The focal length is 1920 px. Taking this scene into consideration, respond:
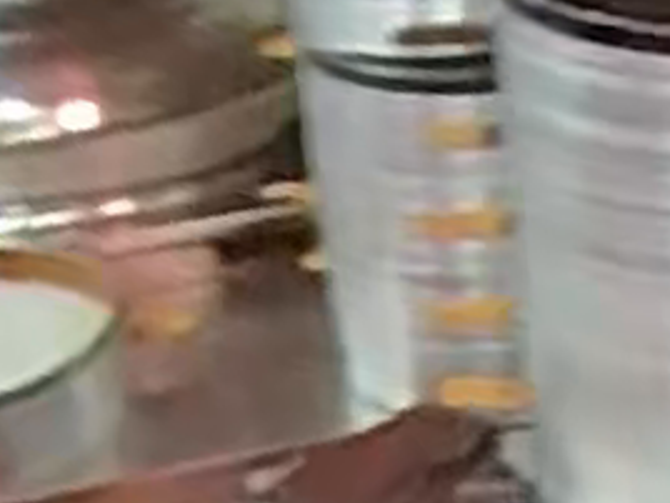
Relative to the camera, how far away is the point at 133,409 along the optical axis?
1.55 m

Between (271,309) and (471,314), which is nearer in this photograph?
(471,314)

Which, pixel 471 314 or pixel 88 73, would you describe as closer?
pixel 471 314

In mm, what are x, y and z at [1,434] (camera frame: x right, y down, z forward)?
(-238, 131, 1420)

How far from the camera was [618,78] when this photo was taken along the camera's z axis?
0.99 m

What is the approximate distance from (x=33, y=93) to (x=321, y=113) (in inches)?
14.17

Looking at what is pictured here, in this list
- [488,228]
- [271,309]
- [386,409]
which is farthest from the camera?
[271,309]

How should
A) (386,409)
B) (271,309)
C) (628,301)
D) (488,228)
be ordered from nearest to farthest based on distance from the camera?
(628,301)
(488,228)
(386,409)
(271,309)

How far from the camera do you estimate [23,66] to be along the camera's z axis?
163.8cm

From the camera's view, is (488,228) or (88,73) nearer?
(488,228)

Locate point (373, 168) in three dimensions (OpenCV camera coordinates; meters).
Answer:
(0.026, -0.056, 1.315)

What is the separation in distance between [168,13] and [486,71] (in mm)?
496

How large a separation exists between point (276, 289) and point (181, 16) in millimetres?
244

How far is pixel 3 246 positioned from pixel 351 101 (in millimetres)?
408

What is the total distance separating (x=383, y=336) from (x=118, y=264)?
1.048 feet

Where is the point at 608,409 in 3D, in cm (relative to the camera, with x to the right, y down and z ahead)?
(15.9, 9.2, 110.5)

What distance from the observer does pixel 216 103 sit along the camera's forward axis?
1.61 meters

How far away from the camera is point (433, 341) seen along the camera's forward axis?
133.4cm

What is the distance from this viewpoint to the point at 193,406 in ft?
5.09

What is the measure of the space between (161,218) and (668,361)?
0.65 meters

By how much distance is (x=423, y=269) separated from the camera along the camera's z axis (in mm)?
1310

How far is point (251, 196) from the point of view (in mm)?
1608

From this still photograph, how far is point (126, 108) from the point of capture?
5.285 ft
